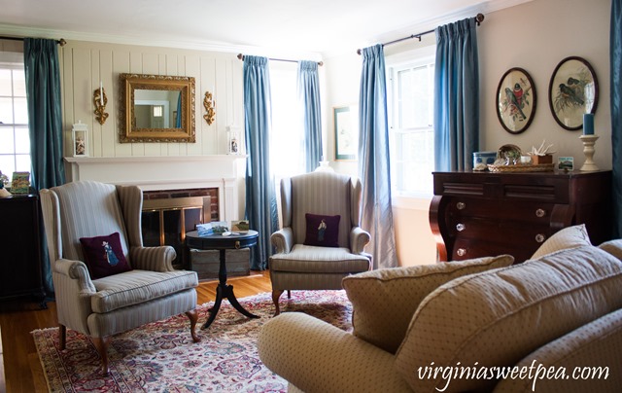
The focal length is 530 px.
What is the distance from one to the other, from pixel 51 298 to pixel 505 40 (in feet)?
14.8

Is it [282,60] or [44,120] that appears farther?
[282,60]

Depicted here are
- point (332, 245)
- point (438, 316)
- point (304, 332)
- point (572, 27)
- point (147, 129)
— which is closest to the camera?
point (438, 316)

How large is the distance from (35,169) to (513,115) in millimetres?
4159

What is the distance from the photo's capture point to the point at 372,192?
5.46 metres

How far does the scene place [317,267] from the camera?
3996 millimetres

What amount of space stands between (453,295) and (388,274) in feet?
1.00

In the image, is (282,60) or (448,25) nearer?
(448,25)

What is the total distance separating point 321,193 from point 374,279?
3346mm

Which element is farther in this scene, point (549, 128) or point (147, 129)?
point (147, 129)

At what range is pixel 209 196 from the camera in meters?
5.75

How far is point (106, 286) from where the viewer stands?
10.7 ft

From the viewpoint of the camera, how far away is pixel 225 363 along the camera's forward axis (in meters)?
3.27

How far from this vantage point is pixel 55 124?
16.0 feet

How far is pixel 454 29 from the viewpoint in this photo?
4.54 m

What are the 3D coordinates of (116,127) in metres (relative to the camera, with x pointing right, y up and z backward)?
(-1.93, 0.68, -5.27)

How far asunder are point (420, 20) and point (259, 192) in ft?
8.01

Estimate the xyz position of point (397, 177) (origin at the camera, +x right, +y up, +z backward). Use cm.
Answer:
(90, 20, -553)

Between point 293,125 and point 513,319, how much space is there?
536cm

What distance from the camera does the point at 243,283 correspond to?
5.31 m

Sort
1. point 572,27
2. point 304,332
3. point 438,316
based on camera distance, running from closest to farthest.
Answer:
1. point 438,316
2. point 304,332
3. point 572,27

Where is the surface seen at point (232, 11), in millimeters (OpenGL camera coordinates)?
(-653, 1545, -4434)

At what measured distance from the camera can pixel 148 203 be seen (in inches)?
211
